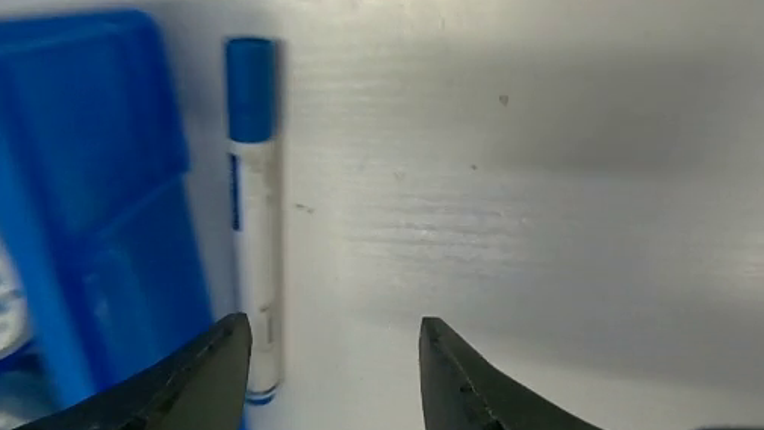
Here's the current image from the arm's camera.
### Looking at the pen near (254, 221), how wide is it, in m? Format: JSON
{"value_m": 0.017}

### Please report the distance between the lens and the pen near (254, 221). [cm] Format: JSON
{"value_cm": 20.4}

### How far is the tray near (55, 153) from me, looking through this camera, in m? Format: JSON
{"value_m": 0.149}

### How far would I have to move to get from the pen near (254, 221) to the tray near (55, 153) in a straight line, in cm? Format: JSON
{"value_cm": 7.0}

